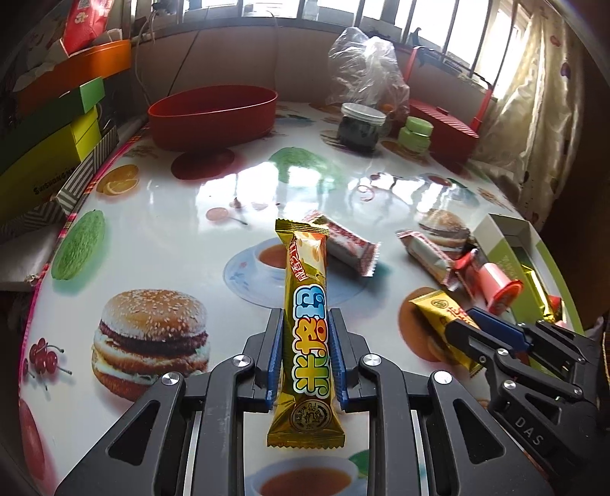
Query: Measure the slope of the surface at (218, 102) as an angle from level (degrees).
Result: 76 deg
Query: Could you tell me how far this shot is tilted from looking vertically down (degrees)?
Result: 41 deg
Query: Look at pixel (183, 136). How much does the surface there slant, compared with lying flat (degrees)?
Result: 89 deg
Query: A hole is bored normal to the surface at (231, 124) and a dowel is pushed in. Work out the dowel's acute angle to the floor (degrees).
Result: 2 deg
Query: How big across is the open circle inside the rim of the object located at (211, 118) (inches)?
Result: 8.0 in
